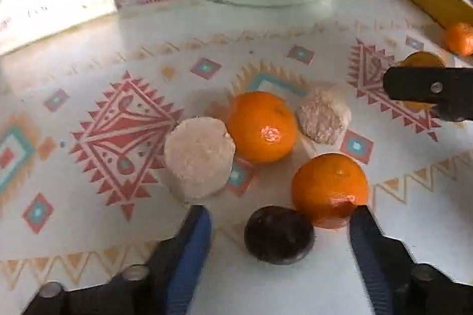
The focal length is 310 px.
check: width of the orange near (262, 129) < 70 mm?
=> Yes.
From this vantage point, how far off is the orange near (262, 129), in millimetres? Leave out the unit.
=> 138
